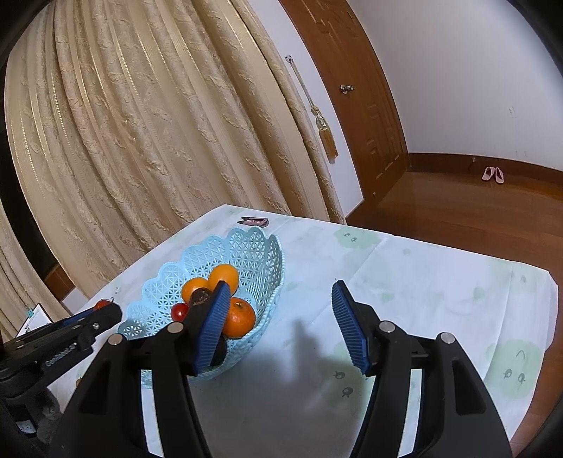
[INFO] depth of the spot at pixel (287, 132) (cm): 85
[INFO] depth of the spot at pixel (447, 172) (cm): 165
[INFO] depth of the spot at pixel (177, 266) (cm): 28
[INFO] depth of the spot at pixel (389, 104) (cm): 164
